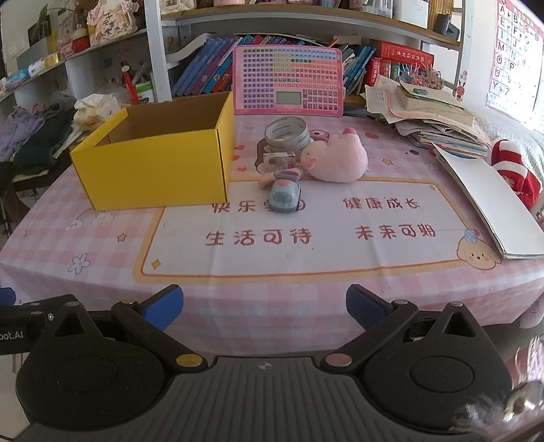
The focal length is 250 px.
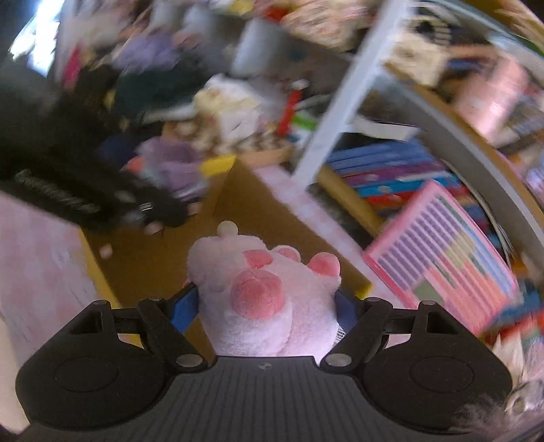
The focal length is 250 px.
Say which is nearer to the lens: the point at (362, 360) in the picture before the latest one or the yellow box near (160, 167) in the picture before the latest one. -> point at (362, 360) in the picture before the latest one
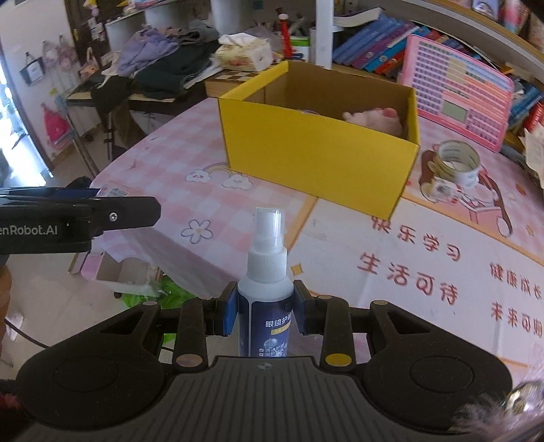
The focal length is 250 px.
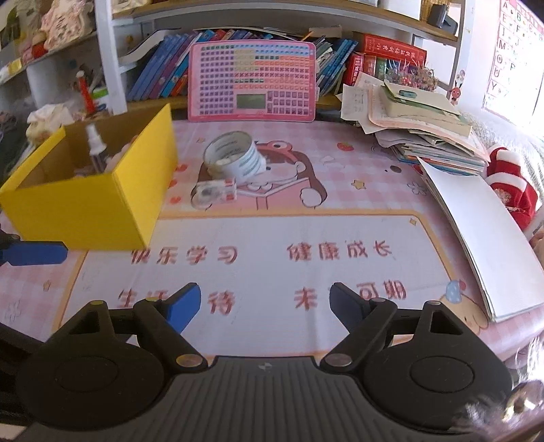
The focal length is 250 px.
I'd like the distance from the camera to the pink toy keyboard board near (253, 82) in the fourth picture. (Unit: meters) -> 0.553
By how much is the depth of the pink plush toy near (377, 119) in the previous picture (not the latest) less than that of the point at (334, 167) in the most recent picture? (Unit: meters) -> 0.109
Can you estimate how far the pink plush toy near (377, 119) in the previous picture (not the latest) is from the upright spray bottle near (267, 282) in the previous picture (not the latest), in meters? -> 0.338
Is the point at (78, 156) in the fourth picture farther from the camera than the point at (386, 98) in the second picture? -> No
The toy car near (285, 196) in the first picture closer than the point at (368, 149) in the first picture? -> Yes
